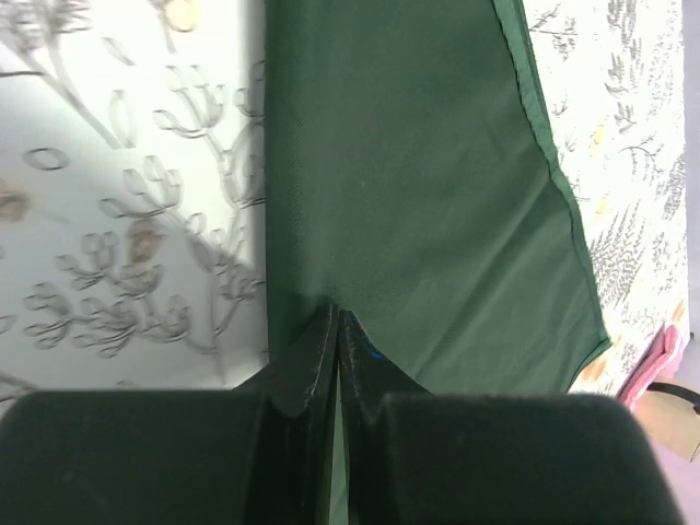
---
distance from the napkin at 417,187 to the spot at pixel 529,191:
8.4 centimeters
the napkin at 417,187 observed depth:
15.7 centimeters
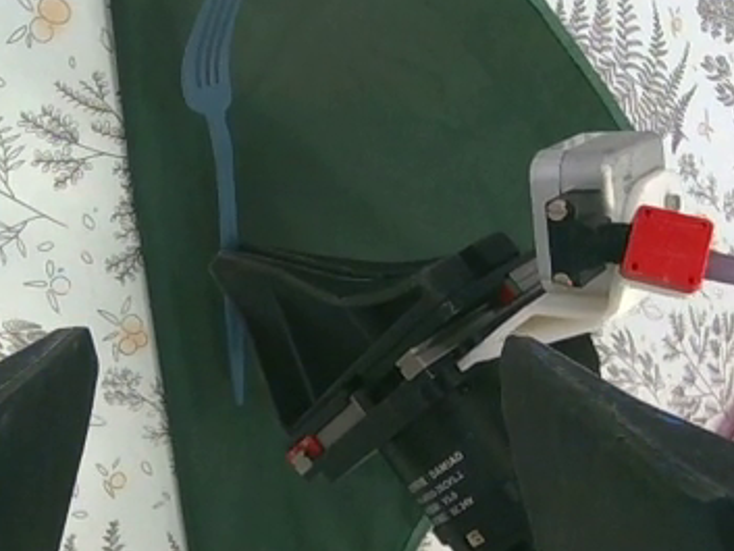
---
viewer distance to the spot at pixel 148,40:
33.9 centimeters
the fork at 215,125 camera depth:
36.2 centimeters
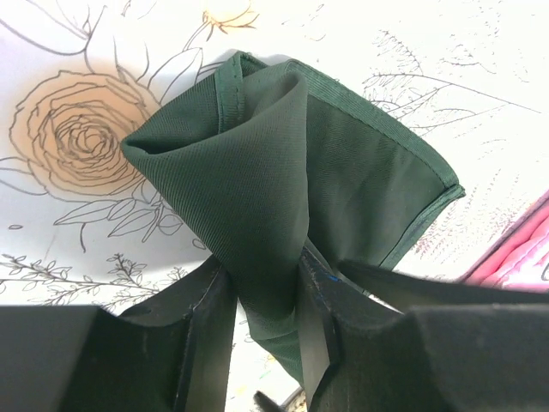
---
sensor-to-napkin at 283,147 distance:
10.5 centimeters
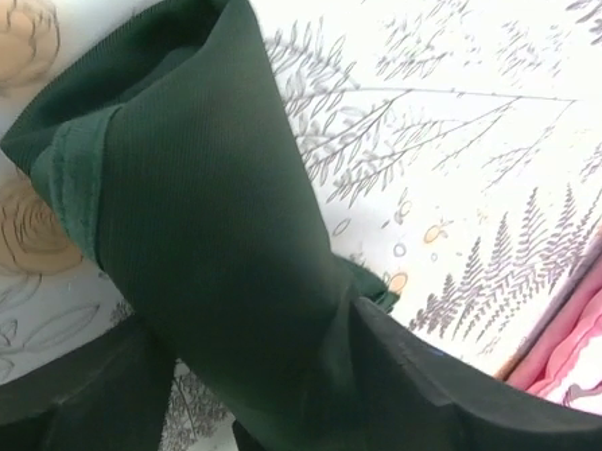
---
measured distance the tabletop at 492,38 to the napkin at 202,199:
12.0 centimeters
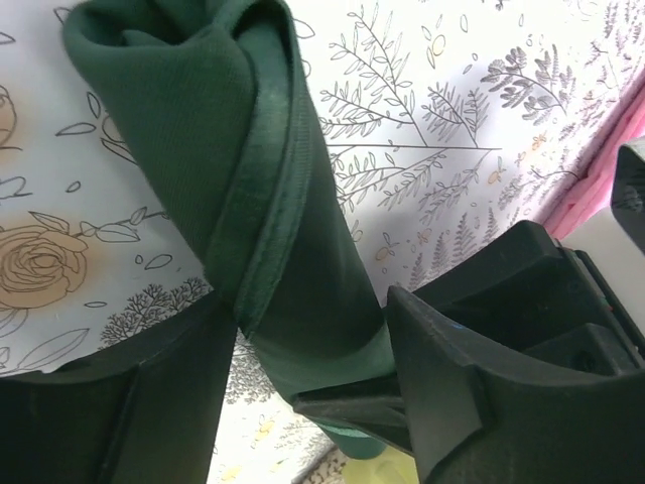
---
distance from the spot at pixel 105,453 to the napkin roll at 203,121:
6.4 centimeters
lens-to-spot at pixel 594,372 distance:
12.6 centimeters
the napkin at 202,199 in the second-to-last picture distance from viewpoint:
10.8 centimeters
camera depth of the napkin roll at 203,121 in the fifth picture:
8.4 centimeters
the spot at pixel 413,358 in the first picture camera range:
19.0 centimeters
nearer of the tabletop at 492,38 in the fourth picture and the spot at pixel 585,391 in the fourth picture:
The tabletop at 492,38 in the fourth picture
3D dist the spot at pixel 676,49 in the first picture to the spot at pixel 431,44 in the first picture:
22.4 centimeters
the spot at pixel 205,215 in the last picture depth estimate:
9.7 centimeters
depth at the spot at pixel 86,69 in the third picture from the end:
8.5 centimeters
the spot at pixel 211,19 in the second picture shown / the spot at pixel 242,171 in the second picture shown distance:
6.9 centimeters
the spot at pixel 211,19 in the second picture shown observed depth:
35.4 centimeters
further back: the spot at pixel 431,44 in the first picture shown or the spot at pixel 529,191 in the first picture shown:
The spot at pixel 529,191 in the first picture shown
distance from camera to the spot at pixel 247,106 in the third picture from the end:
11.2 centimeters
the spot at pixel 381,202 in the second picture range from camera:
42.0 centimeters
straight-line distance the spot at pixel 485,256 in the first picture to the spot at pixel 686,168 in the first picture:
29.5 centimeters
